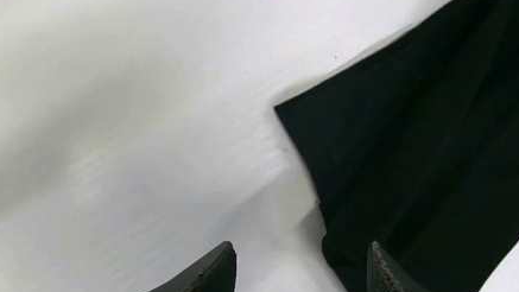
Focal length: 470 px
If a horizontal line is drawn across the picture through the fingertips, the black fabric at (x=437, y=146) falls above it.
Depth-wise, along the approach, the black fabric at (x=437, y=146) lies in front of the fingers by 0.138 metres.
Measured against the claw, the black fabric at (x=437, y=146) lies right.
